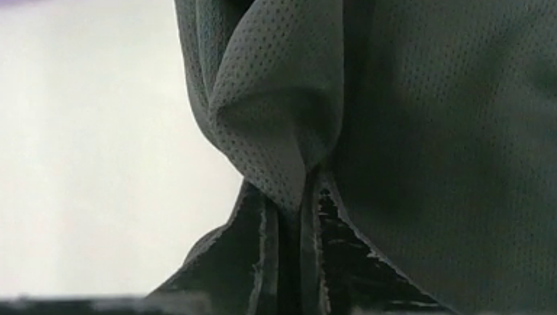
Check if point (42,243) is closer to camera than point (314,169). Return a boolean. false
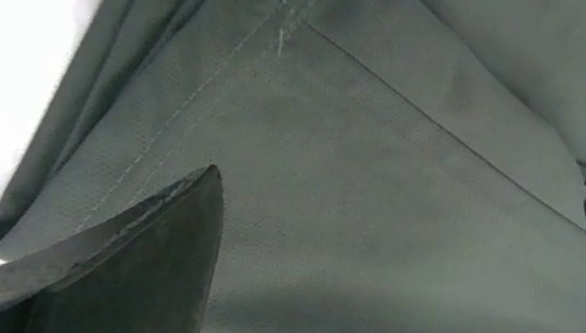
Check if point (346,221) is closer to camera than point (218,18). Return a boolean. false
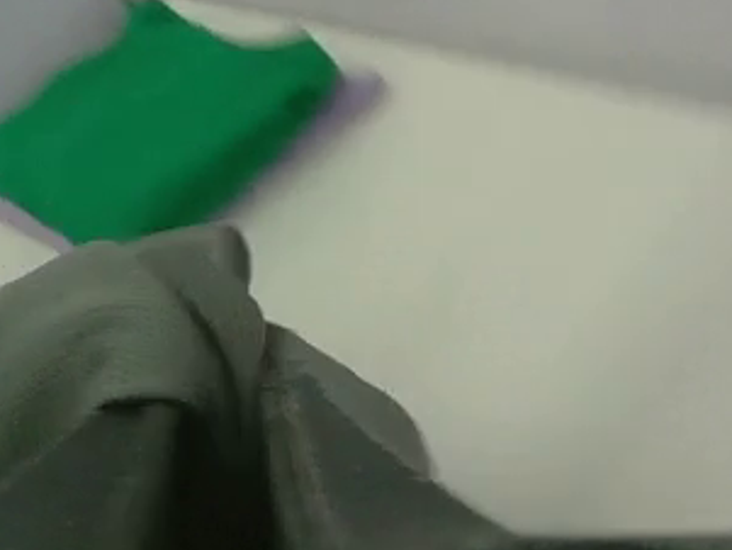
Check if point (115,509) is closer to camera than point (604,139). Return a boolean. true
